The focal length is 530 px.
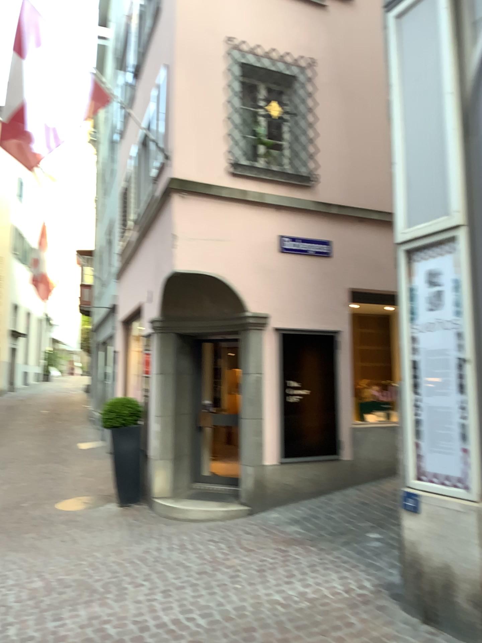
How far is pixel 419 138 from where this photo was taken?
3.49m

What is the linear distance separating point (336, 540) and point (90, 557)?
213 cm

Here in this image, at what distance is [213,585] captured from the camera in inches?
149

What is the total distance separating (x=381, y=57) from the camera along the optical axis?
180 inches

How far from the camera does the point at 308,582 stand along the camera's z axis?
378cm

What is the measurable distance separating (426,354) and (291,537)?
7.95 ft

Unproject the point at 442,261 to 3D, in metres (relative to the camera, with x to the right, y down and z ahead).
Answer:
(1.27, -0.33, 3.33)

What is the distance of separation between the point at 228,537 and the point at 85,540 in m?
1.32

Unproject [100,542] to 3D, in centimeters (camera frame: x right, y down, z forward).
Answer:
(-127, 207, 482)

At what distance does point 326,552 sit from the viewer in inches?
173

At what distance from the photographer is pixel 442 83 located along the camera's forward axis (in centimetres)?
335

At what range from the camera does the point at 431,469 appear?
10.8 ft

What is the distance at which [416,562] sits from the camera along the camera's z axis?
10.7 feet

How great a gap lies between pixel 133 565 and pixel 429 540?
7.70 ft

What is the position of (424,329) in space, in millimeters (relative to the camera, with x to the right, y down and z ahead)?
(1177, 93, 3395)

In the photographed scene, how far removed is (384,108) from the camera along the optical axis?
4828 millimetres
